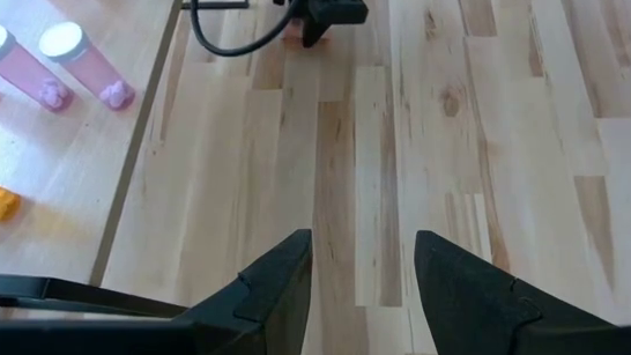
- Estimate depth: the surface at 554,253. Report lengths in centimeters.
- 34.3 cm.
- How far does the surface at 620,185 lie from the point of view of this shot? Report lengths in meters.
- 0.360 m.
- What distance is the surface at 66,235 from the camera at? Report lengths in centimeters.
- 30.2 cm.
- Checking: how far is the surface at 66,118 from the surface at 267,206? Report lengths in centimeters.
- 19.8 cm.
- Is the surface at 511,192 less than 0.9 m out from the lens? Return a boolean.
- True
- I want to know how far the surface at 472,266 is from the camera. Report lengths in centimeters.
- 7.9 cm.
